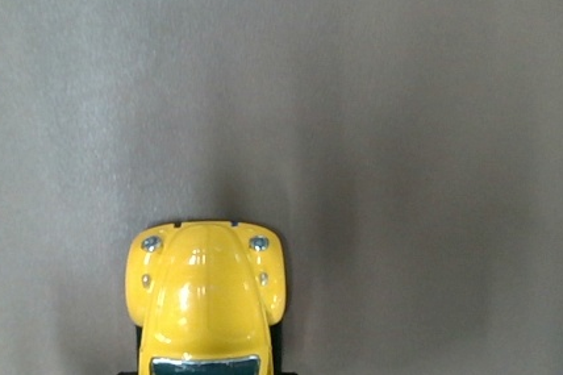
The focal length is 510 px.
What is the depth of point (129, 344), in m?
0.161
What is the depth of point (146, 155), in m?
0.153
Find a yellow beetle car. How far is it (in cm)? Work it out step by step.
Position in the image: (205, 286)
Endpoints: (138, 369), (274, 369)
Size in the image = 274 - 138 = 136 px
Real size: about 3.8 cm
Depth = focal length * real size / size in the image = 510 * 3.8 / 136 = 14.2 cm
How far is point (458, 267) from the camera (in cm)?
16.1
